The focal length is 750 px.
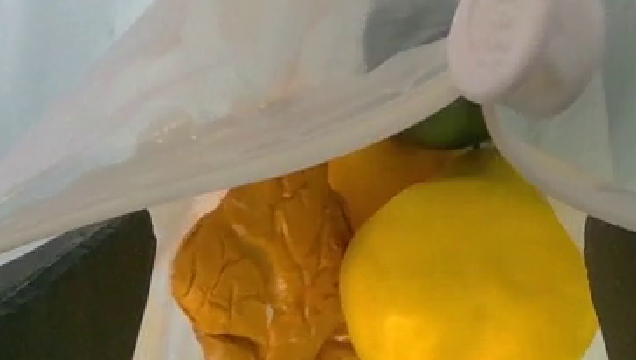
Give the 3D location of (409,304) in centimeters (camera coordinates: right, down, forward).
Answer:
(2.5, 3.3, 20.4)

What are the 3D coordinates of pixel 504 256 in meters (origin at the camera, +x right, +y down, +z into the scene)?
(0.051, 0.021, 0.204)

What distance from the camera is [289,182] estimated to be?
222mm

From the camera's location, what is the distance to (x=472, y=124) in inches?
9.07

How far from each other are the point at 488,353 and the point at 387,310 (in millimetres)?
29

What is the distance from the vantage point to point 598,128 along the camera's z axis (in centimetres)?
25.5

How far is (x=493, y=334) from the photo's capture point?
201 mm

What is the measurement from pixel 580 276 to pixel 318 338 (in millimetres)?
79

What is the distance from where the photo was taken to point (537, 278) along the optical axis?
203mm

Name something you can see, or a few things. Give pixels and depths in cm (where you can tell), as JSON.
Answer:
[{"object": "slider", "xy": [525, 34]}, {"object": "lemon", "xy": [469, 304], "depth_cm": 20.1}]

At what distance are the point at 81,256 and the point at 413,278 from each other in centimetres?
10.9

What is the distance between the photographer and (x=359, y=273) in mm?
215

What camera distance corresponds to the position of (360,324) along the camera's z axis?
0.214 m

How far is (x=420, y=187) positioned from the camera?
0.220m

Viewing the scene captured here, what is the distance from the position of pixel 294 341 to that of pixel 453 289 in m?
0.052
